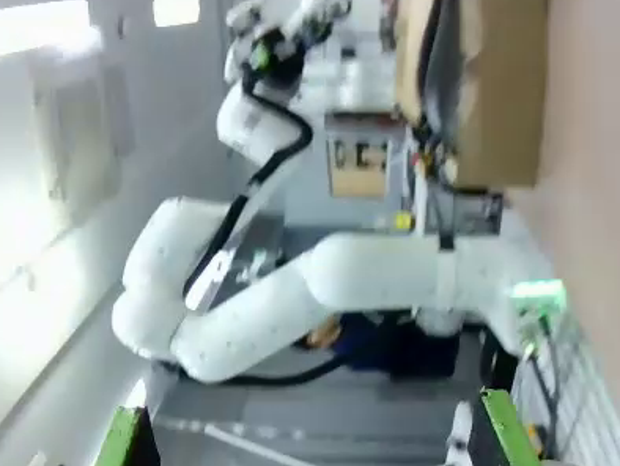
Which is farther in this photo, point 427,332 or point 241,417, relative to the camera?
point 241,417

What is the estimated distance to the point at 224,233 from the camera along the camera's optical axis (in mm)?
999

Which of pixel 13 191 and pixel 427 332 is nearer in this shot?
pixel 13 191

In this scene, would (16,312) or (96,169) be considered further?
(96,169)

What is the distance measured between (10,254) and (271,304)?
2009 mm

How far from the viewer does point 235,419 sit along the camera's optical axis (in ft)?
12.66

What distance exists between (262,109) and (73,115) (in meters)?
2.37

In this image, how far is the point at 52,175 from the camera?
9.010 feet

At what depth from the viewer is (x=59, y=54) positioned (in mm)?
2771

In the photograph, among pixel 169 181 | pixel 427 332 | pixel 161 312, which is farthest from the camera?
pixel 169 181

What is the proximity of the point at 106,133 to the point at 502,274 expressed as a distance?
9.915 feet

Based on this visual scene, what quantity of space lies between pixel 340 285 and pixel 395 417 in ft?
10.91

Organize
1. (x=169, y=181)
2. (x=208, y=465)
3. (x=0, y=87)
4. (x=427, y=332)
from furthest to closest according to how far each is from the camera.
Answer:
(x=169, y=181)
(x=208, y=465)
(x=427, y=332)
(x=0, y=87)

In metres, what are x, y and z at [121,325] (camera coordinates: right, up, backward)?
(-0.312, -0.152, -0.910)

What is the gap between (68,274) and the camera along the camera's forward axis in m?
2.86

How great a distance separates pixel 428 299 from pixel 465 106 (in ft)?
1.21

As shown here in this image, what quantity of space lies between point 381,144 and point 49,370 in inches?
87.88

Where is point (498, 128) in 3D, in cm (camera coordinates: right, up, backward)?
(18.3, 10.3, -53.3)

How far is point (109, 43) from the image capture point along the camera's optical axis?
333.4cm

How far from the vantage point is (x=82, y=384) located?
294.4cm

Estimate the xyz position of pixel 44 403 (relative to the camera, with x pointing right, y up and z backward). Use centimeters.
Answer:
(-132.8, -85.0, -257.9)

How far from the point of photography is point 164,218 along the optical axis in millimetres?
986

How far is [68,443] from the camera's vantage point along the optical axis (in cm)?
274.3
